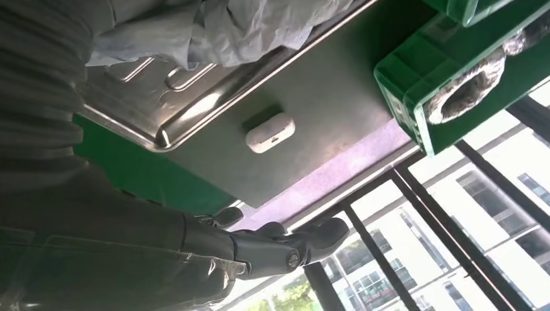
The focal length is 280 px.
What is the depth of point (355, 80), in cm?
48.1
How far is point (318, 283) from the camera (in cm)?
254.1
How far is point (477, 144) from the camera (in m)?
2.428
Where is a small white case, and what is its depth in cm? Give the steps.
Pixel: (270, 133)
Opposite edges: (248, 146), (293, 119)
Apparent span = sqrt((293 - 248)^2 + (146 - 119)^2) = 52 px
Real span ≈ 8.6 cm
Depth = focal length * real span / apparent span = 280 * 8.6 / 52 = 46.3 cm
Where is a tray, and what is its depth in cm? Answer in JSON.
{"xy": [195, 113], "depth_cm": 29.7}
